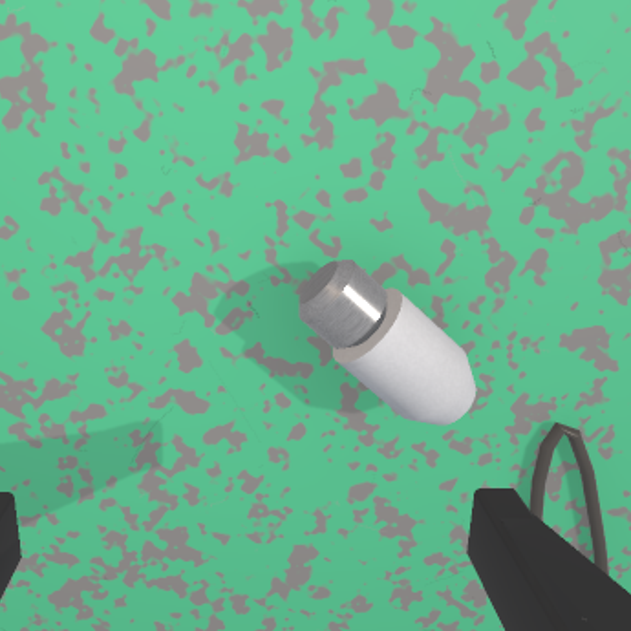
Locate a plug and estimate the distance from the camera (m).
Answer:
(388,344), 0.109 m

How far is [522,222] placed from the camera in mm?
123

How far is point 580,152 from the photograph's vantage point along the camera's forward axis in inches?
4.66

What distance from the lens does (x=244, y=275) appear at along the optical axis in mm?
121

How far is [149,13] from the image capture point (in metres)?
0.098

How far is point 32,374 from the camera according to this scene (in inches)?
4.88

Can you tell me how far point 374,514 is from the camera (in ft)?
0.488

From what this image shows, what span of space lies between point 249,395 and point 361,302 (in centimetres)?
4.1

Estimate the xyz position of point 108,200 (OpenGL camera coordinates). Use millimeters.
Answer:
(-44, 24, -111)

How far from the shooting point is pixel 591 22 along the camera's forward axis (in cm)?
10.9

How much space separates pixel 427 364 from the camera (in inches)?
4.41

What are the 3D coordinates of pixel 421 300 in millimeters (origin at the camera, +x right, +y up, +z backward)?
(24, 4, -127)

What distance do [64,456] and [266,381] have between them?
0.053m
